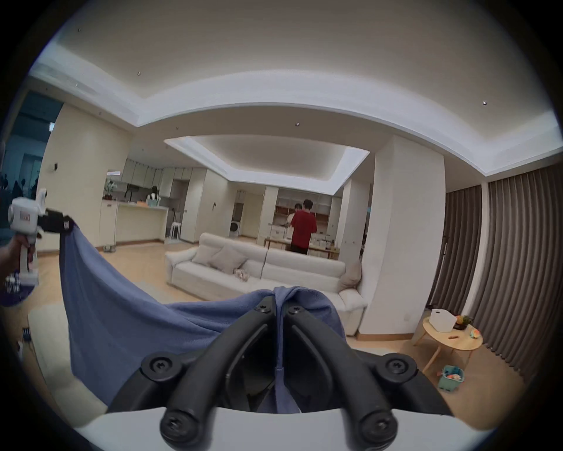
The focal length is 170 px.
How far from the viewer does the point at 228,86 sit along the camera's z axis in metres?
1.562

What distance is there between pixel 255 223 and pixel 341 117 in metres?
5.367

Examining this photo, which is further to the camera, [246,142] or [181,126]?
[246,142]

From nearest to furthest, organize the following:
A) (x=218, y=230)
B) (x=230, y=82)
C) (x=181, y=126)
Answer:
(x=230, y=82)
(x=181, y=126)
(x=218, y=230)

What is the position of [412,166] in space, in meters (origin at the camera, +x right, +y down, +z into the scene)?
(1.450, -0.651, 1.399)

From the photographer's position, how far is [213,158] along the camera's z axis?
4.391 metres

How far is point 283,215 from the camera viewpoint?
19.469 feet

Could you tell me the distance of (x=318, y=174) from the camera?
4.603m

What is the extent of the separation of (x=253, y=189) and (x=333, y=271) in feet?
16.745

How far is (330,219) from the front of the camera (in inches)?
218.69

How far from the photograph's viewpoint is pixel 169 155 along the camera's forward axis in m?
3.519

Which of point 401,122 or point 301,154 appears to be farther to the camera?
point 301,154

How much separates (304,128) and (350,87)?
2.593 ft

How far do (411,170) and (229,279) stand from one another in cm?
250.8

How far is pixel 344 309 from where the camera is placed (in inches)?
62.22

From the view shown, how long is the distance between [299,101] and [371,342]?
9.165 feet

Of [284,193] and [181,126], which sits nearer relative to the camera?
[181,126]

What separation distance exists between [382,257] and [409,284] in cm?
49.4

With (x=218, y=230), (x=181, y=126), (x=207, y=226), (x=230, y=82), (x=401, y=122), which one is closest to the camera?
(x=401, y=122)

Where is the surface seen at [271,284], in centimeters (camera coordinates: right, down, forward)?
(-13.5, 76.4, 209.6)

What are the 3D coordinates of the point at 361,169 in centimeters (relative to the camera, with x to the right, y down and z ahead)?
(147.1, -103.3, 275.2)

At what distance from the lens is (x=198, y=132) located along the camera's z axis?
2257 mm

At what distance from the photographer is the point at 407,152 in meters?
1.405
